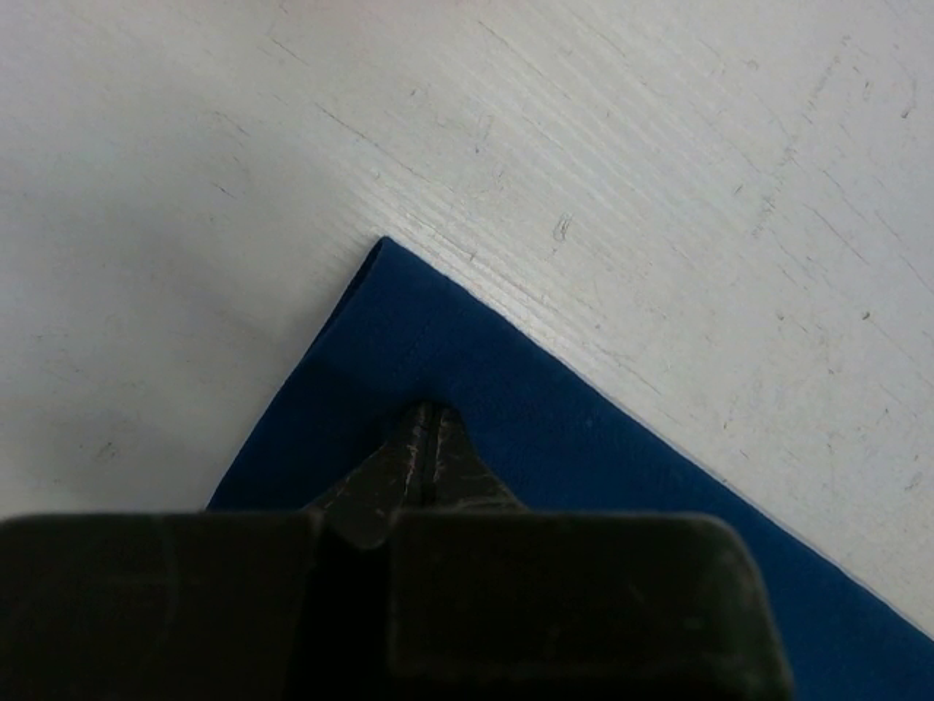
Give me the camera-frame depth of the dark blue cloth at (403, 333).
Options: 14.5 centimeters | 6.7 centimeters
14.5 centimeters
